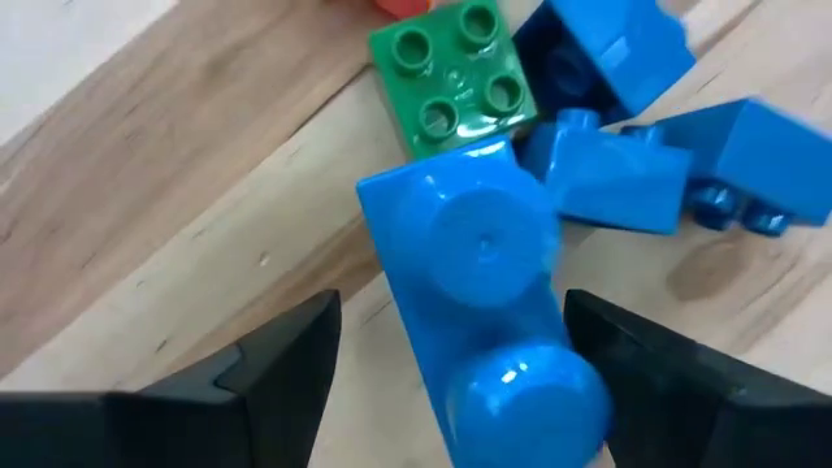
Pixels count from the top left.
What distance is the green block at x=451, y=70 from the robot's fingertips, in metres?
0.058 metres
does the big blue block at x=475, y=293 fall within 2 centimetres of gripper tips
no
